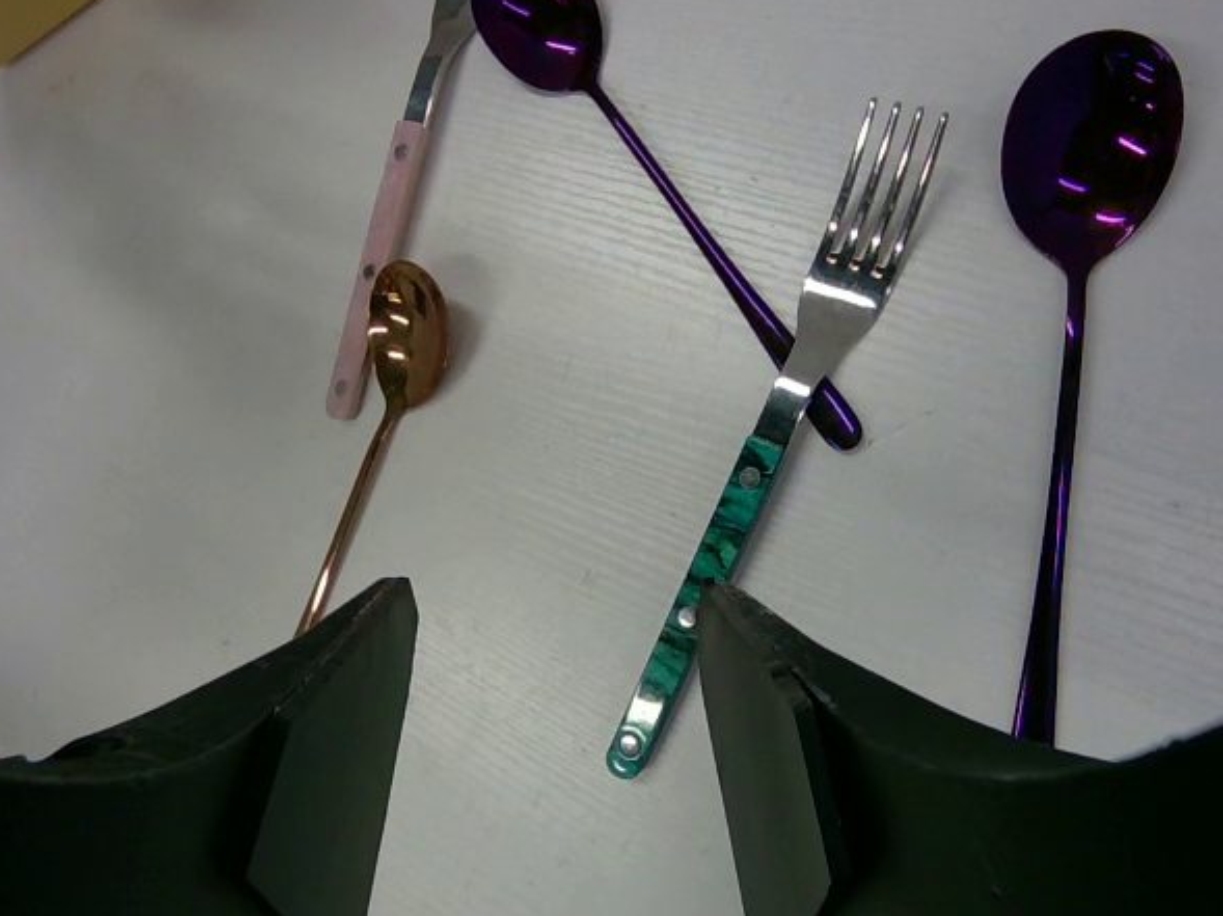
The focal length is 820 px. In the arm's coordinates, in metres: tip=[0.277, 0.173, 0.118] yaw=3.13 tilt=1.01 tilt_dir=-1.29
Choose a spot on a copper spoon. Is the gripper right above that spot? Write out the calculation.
Copper spoon: at (403, 341)
Going straight down, the gripper lands at: (716, 578)
Gap right in the picture ≈ -0.101 m
Gap up in the picture ≈ 0.081 m
Picture right, in the arm's axes = (cos(yaw), sin(yaw)) = (cos(3.13), sin(3.13)) = (-1.000, 0.012)
Picture up, in the arm's axes = (-sin(yaw), cos(yaw)) = (-0.012, -1.000)
Move = gap right × picture right + gap up × picture up = -0.101 × (-1.000, 0.012) + 0.081 × (-0.012, -1.000) = (0.100, -0.082) m
Goal = tip + move = (0.277, 0.173) + (0.100, -0.082) = (0.377, 0.091) m
Length of the move = √(0.100² + (-0.082)²) = 0.129 m
Lined up (within 0.02 m)? 0.129 ≥ 0.02, so no
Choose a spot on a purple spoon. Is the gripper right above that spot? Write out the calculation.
Purple spoon: at (580, 40)
Going straight down, the gripper lands at: (716, 578)
Gap right in the picture ≈ -0.038 m
Gap up in the picture ≈ 0.179 m
Picture right, in the arm's axes = (cos(yaw), sin(yaw)) = (cos(3.13), sin(3.13)) = (-1.000, 0.012)
Picture up, in the arm's axes = (-sin(yaw), cos(yaw)) = (-0.012, -1.000)
Move = gap right × picture right + gap up × picture up = -0.038 × (-1.000, 0.012) + 0.179 × (-0.012, -1.000) = (0.036, -0.179) m
Goal = tip + move = (0.277, 0.173) + (0.036, -0.179) = (0.313, -0.006) m
Length of the move = √(0.036² + (-0.179)²) = 0.183 m
Lined up (within 0.02 m)? 0.183 ≥ 0.02, so no
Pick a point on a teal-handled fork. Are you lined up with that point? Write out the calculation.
Teal-handled fork: at (725, 549)
Going straight down, the gripper lands at: (716, 578)
Gap right in the picture ≈ 0.005 m
Gap up in the picture ≈ 0.008 m
Picture right, in the arm's axes = (cos(yaw), sin(yaw)) = (cos(3.13), sin(3.13)) = (-1.000, 0.012)
Picture up, in the arm's axes = (-sin(yaw), cos(yaw)) = (-0.012, -1.000)
Move = gap right × picture right + gap up × picture up = 0.005 × (-1.000, 0.012) + 0.008 × (-0.012, -1.000) = (-0.005, -0.008) m
Goal = tip + move = (0.277, 0.173) + (-0.005, -0.008) = (0.272, 0.165) m
Length of the move = √((-0.005)² + (-0.008)²) = 0.009 m
Lined up (within 0.02 m)? 0.009 < 0.02, so yes
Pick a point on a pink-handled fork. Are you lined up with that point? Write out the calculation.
Pink-handled fork: at (389, 212)
Going straight down, the gripper lands at: (716, 578)
Gap right in the picture ≈ -0.119 m
Gap up in the picture ≈ 0.136 m
Picture right, in the arm's axes = (cos(yaw), sin(yaw)) = (cos(3.13), sin(3.13)) = (-1.000, 0.012)
Picture up, in the arm's axes = (-sin(yaw), cos(yaw)) = (-0.012, -1.000)
Move = gap right × picture right + gap up × picture up = -0.119 × (-1.000, 0.012) + 0.136 × (-0.012, -1.000) = (0.117, -0.137) m
Goal = tip + move = (0.277, 0.173) + (0.117, -0.137) = (0.394, 0.036) m
Length of the move = √(0.117² + (-0.137)²) = 0.180 m
Lined up (within 0.02 m)? 0.180 ≥ 0.02, so no
